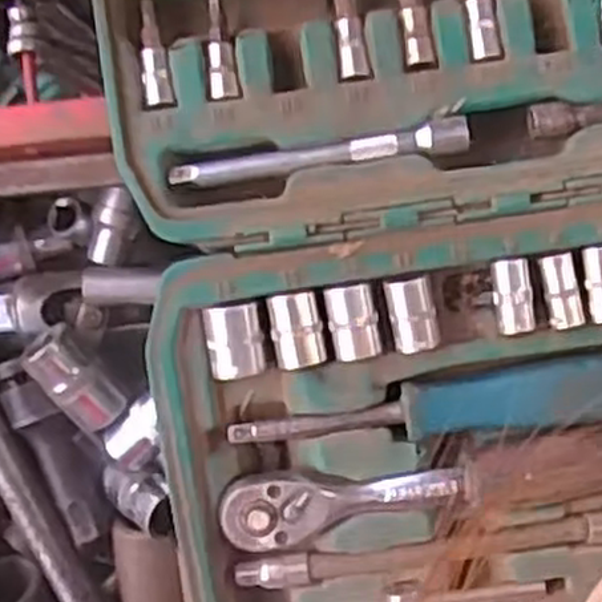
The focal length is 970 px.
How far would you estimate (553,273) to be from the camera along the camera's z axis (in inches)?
12.50

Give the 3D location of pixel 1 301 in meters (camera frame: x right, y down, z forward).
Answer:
(-0.119, 0.000, 0.396)

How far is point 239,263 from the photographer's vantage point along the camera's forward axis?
0.323 m

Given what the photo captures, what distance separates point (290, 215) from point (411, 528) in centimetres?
11.7

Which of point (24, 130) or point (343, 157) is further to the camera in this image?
point (24, 130)

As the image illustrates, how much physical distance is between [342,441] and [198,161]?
0.353ft

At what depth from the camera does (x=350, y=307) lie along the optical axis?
32.4 cm

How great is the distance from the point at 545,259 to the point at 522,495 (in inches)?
3.16

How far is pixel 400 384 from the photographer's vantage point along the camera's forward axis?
33.1 cm

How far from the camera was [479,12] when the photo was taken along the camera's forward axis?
12.69 inches

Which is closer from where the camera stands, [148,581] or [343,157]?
[343,157]

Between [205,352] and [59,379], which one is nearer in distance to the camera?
[205,352]

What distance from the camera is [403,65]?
0.323 meters

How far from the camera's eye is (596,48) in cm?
31.7

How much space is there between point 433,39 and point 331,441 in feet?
0.462

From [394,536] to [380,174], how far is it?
0.126m

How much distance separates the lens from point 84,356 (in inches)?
14.88

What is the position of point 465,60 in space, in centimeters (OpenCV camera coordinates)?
(5.5, -8.0, 32.2)

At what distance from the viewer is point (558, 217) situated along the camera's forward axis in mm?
310

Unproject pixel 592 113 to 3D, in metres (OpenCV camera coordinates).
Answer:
(0.096, -0.062, 0.316)

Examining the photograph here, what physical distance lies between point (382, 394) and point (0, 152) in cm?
17.2
